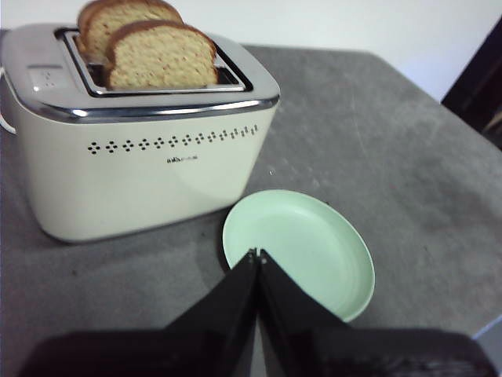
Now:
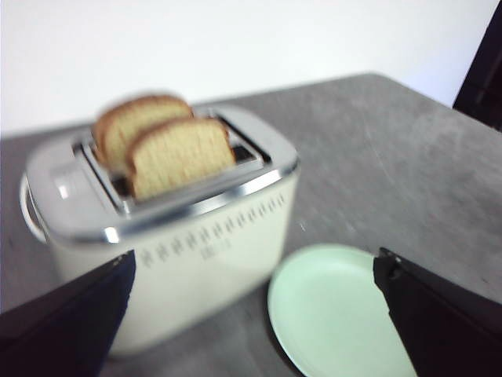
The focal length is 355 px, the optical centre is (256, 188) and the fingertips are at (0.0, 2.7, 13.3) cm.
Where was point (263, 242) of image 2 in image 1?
[229, 167]
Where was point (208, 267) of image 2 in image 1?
[172, 174]
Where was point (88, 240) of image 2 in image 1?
[55, 113]
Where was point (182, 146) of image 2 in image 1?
[166, 49]
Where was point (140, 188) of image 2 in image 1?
[115, 80]
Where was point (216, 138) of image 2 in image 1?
[202, 51]
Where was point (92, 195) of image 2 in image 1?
[66, 75]
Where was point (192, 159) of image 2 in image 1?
[174, 66]
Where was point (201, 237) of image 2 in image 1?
[169, 142]
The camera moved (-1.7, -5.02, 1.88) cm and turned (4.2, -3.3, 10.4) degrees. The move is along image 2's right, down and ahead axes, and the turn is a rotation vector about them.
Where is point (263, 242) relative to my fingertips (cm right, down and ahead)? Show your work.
Match in image 1: (229, 167)
Lens distortion: small
With the camera's turn undone = (229, 167) rotated by (-4.2, 3.3, -10.4) degrees = (248, 196)
Parallax in y = 196 - 242 = -46 px
Pixels from centre = 196 - 188 = 8 px
Depth = (focal length * move down - pixels from centre * move ahead) / parallax = (355 * (-5.02) - 8 * 1.88) / (-46) = (-1782.1 - 15.04) / (-46) = -1797.14 / (-46) = 39.1 cm
Right of the camera = (x - centre x) * depth / focal length = (263 - 256) * 39.1 / 355 = 0.8 cm
Down from the camera = (y - centre y) * depth / focal length = (242 - 188) * 39.1 / 355 = 5.9 cm
From the fingertips = (right, down, depth) - fingertips = (0.8, 5.9, 39.1) - (0.0, 2.7, 13.3) = (0.8, 3.2, 25.8) cm
Between the fingers? no
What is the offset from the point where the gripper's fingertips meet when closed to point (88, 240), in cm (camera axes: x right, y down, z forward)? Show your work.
Match in image 1: (55, 113)
Lens distortion: small
With the camera's turn undone = (55, 113) rotated by (-4.2, 3.3, -10.4) degrees = (75, 176)
Parallax in y = 176 - 240 = -64 px
Pixels from centre = 176 - 188 = -12 px
Depth = (focal length * move down - pixels from centre * move ahead) / parallax = (355 * (-5.02) - (-12) * 1.88) / (-64) = (-1782.1 - (-22.56)) / (-64) = -1759.54 / (-64) = 27.5 cm
Right of the camera = (x - centre x) * depth / focal length = (88 - 256) * 27.5 / 355 = -13.0 cm
Down from the camera = (y - centre y) * depth / focal length = (240 - 188) * 27.5 / 355 = 4.0 cm
From the fingertips = (right, down, depth) - fingertips = (-13.0, 4.0, 27.5) - (0.0, 2.7, 13.3) = (-13.0, 1.3, 14.2) cm
Between the fingers? no
